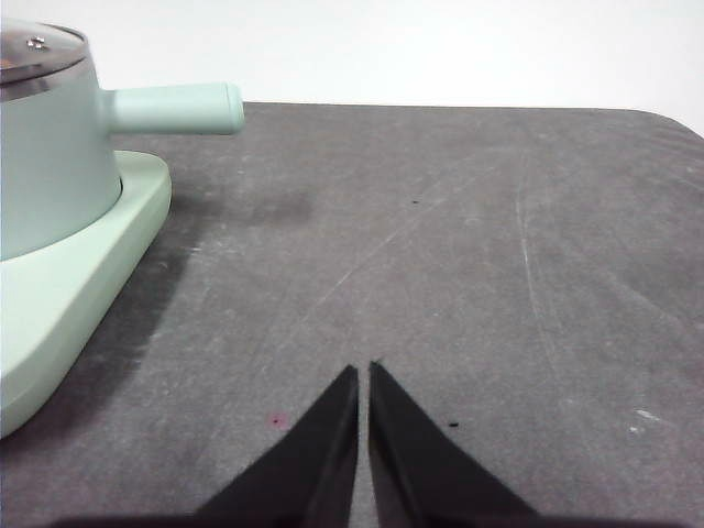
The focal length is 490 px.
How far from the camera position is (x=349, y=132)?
0.598m

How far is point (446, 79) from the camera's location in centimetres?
67.3

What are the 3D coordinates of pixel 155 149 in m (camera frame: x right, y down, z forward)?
(-0.220, -0.122, 0.534)

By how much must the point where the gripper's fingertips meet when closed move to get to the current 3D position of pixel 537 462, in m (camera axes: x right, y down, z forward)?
(0.082, 0.065, 0.112)

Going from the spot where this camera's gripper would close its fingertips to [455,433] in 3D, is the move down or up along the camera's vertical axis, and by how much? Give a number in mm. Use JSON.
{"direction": "down", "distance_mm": 56}

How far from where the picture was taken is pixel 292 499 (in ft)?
0.228

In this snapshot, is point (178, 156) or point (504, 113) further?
point (504, 113)

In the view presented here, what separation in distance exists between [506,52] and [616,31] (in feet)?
0.459

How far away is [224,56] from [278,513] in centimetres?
68.1

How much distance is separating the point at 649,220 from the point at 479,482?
440 mm

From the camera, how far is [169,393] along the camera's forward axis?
0.261m

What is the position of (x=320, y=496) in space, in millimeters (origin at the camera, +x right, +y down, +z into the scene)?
(-6, 34, 73)

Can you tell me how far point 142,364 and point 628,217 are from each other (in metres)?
0.407

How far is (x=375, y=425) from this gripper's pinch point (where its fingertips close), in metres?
0.022

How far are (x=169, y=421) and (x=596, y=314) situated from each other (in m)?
0.266

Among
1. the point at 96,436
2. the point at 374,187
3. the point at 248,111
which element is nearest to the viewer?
the point at 96,436

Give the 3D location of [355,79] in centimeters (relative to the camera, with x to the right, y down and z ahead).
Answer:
(-0.7, -24.7, 67.2)

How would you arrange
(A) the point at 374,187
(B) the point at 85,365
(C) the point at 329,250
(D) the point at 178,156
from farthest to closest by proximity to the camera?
(D) the point at 178,156 → (A) the point at 374,187 → (C) the point at 329,250 → (B) the point at 85,365

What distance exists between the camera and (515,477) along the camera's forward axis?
0.229 meters

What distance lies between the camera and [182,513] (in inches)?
8.25

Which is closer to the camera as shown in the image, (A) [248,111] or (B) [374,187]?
(B) [374,187]

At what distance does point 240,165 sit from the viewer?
1.659 feet

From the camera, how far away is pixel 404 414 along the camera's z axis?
9.4 cm

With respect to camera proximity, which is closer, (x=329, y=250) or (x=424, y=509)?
(x=424, y=509)

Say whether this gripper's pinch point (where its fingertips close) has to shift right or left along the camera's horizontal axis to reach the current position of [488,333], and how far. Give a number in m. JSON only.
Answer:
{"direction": "right", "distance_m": 0.079}

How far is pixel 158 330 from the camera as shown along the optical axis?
29.9 centimetres

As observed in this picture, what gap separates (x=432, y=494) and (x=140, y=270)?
1.071ft
